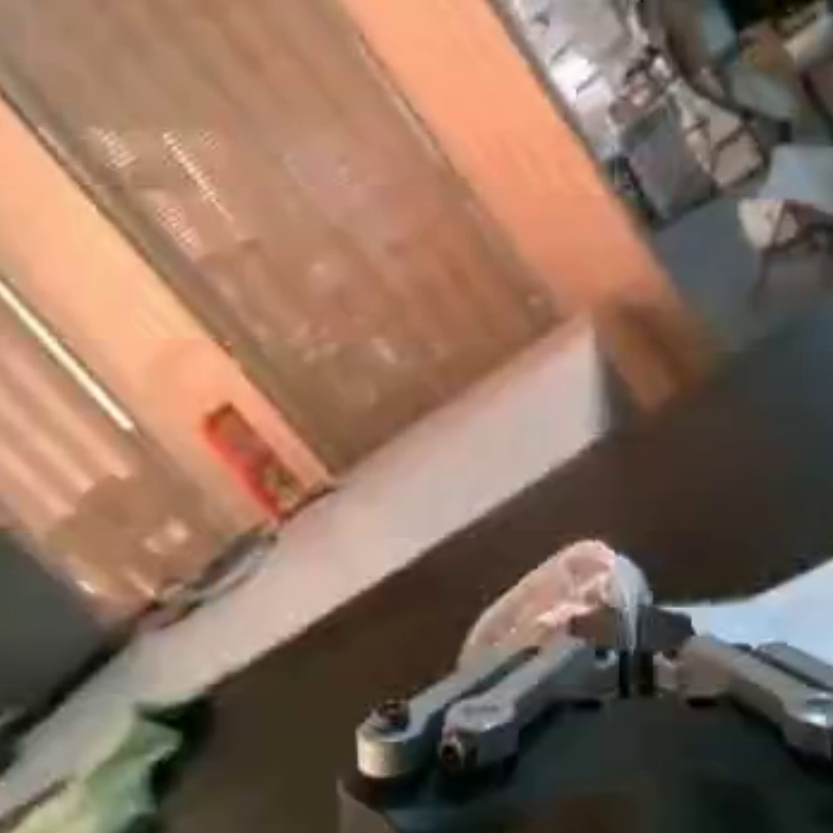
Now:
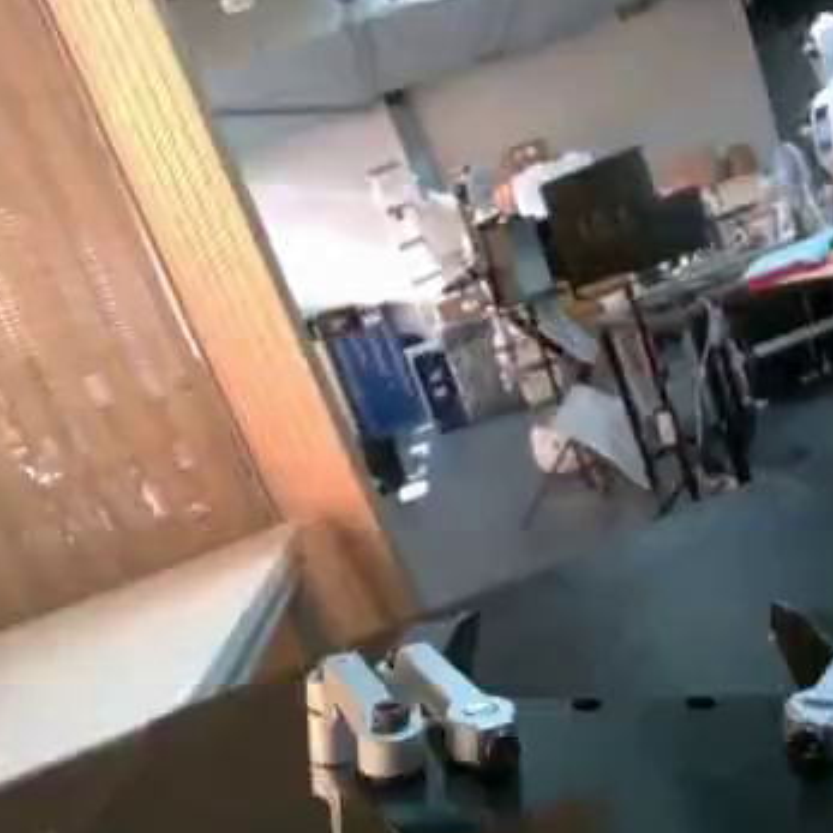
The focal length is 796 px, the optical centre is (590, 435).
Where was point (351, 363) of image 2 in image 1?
hidden
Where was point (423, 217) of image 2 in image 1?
[569, 15]
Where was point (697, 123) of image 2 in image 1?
out of view
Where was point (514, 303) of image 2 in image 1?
[700, 69]
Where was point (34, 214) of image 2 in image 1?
[287, 80]
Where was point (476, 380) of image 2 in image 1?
[664, 175]
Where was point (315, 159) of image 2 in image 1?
out of view
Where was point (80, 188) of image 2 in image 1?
[315, 42]
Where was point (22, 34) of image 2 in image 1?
out of view
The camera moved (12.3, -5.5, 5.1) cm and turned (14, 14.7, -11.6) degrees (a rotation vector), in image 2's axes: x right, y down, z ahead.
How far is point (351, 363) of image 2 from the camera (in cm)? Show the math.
In image 1: hidden, so can't triangulate
Estimated depth ≈ 701.2 cm
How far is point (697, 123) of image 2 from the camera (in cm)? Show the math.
In image 1: out of view, so can't triangulate
Estimated depth ≈ 678.0 cm
